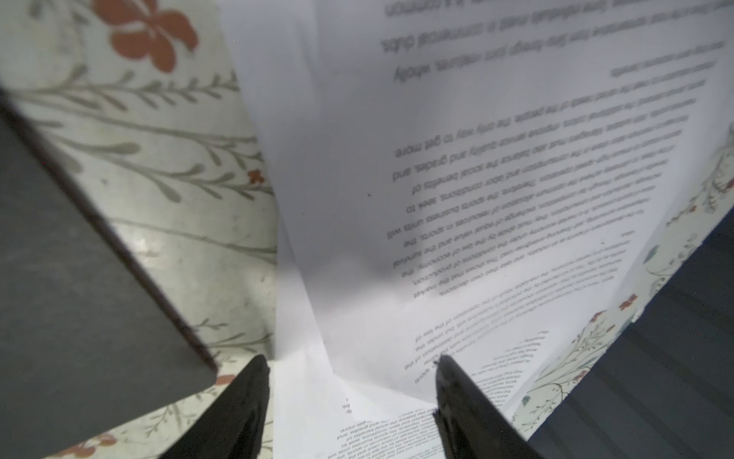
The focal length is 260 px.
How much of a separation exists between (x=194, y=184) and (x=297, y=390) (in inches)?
3.72

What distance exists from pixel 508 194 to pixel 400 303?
0.193 ft

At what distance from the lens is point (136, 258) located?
6.7 centimetres

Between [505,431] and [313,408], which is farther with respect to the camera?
[313,408]

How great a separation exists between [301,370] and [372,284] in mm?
48

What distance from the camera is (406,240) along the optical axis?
9.3 centimetres

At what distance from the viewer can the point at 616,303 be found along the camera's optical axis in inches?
7.59

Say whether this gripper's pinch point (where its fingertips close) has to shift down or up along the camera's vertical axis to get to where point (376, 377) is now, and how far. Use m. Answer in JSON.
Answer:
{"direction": "down", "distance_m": 0.022}

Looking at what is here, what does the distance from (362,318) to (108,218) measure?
0.084m

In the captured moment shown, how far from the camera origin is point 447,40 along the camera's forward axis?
0.217ft

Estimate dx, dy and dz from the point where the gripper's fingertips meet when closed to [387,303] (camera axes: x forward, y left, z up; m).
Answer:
(0.012, -0.014, 0.020)

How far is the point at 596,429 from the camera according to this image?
308 millimetres

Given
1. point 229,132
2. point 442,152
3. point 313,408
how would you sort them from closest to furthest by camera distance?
point 229,132 → point 442,152 → point 313,408

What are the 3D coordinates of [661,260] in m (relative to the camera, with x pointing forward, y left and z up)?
(0.183, -0.218, -0.024)

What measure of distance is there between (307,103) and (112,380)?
0.098 metres

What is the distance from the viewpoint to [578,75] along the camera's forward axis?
83 mm

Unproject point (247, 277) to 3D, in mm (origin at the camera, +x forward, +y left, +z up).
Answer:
(80, 33, -15)

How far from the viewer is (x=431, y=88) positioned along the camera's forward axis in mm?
71

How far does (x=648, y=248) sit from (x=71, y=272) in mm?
276

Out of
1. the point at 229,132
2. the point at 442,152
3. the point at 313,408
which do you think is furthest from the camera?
the point at 313,408

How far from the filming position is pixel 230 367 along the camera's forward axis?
3.75 inches

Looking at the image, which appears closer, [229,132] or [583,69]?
[229,132]

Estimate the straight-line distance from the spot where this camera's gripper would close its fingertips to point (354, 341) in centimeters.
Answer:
1.7

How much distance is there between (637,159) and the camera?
0.373ft

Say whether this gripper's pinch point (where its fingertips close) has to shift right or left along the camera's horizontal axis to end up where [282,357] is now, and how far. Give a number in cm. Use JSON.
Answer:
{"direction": "left", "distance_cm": 2.8}

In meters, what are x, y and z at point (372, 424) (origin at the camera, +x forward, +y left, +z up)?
(0.154, -0.010, -0.112)

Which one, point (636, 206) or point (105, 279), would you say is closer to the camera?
point (105, 279)
